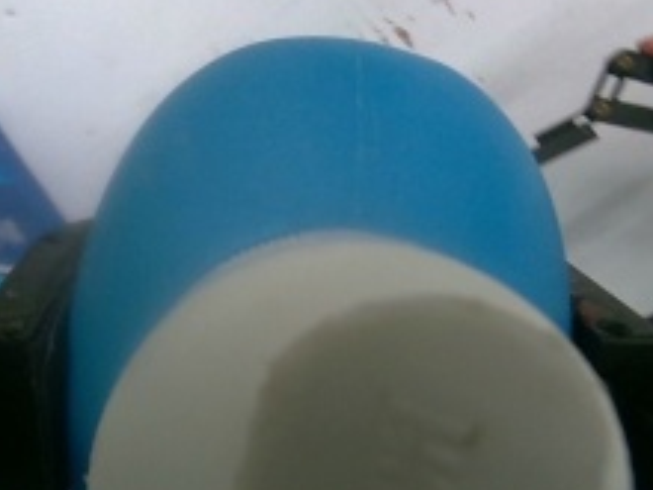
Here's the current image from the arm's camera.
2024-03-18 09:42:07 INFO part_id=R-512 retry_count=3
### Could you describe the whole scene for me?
A rounded blue object with an off-white, cap-like end fills most of the view, and a shadow falls across that end. Dark gripper parts sit on either side, with a jointed dark piece at the upper right. Behind it all is a whitish surface with a few reddish-brown marks, and something blue shows at the left edge.

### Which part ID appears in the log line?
R-512

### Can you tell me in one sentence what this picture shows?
It's a blurry close-up of a smooth blue object with a round off-white end, seen between dark gripper parts over a pale surface.

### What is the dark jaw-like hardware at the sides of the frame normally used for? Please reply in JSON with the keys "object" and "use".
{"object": "gripper", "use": "grasping and holding things"}

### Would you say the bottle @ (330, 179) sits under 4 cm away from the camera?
no

